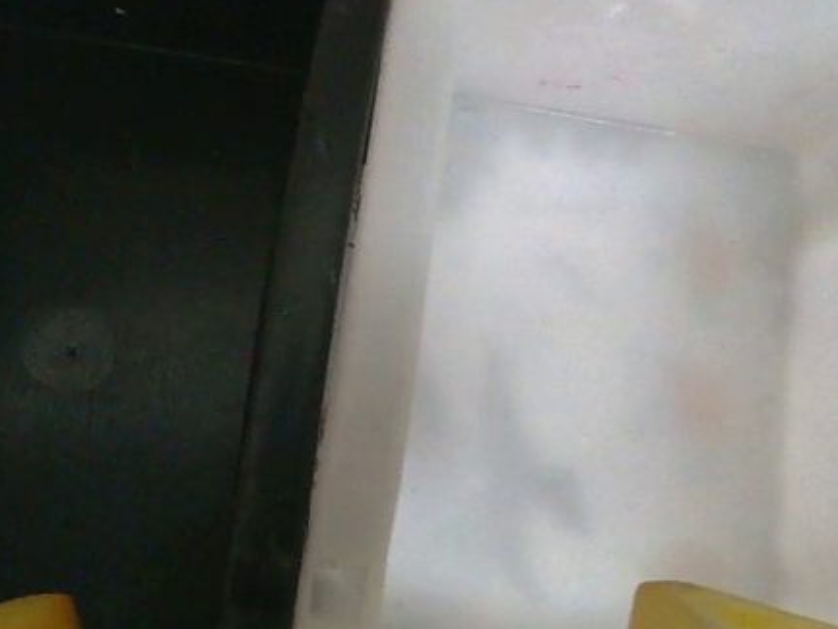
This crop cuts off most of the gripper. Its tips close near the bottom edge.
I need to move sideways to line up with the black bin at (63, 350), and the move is 2.6 in to the left.
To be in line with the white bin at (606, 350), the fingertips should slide 2.4 in to the right.
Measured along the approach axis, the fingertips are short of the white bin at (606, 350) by 3.7 in.
